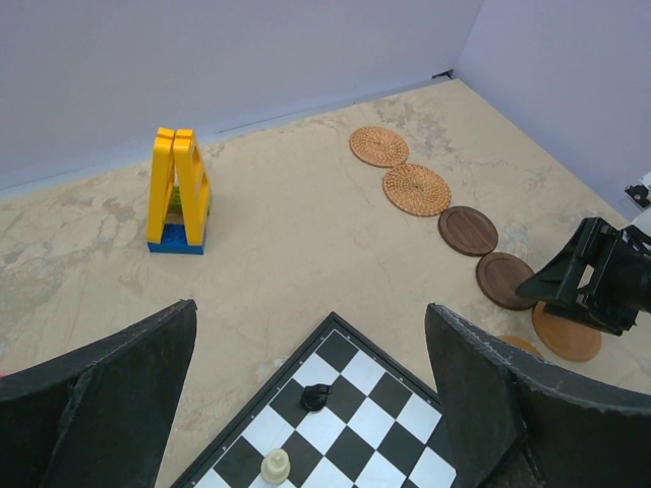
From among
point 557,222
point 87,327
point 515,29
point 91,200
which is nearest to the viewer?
point 87,327

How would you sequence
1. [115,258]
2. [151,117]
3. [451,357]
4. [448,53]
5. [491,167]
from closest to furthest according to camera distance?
[451,357] < [115,258] < [151,117] < [491,167] < [448,53]

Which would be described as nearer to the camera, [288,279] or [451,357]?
[451,357]

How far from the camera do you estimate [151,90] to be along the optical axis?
535 mm

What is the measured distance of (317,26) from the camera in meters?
0.606

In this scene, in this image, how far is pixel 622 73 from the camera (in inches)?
24.39

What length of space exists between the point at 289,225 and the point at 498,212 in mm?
330

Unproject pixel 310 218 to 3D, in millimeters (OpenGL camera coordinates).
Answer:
(-30, 41, -555)

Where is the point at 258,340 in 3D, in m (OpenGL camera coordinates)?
(-0.082, -0.103, -0.442)

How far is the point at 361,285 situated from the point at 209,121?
359 millimetres

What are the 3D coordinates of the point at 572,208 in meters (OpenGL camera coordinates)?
(0.399, 0.064, -0.654)

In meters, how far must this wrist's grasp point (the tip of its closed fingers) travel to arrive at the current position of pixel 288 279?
0.348

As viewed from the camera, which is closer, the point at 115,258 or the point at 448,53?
the point at 115,258

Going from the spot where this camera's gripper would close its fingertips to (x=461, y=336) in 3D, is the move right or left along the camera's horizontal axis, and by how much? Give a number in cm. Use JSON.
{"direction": "right", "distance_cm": 4.4}

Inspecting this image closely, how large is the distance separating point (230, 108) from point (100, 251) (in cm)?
29.7

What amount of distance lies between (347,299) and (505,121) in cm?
52.9

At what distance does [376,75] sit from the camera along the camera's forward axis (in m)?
0.757

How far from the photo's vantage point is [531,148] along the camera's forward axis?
0.733 m

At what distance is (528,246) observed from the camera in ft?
1.928

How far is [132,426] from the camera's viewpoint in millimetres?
100

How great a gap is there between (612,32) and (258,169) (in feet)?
1.934

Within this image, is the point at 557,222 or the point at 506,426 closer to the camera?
the point at 506,426

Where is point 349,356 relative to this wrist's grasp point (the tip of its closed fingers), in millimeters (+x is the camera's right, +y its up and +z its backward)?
(27, -93, -278)

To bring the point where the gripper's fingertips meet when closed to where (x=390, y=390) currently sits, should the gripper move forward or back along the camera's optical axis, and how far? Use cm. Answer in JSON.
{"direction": "forward", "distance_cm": 26.2}

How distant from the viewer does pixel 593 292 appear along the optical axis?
15.83 inches

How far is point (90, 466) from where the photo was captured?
3.23 inches

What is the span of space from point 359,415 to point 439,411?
85mm
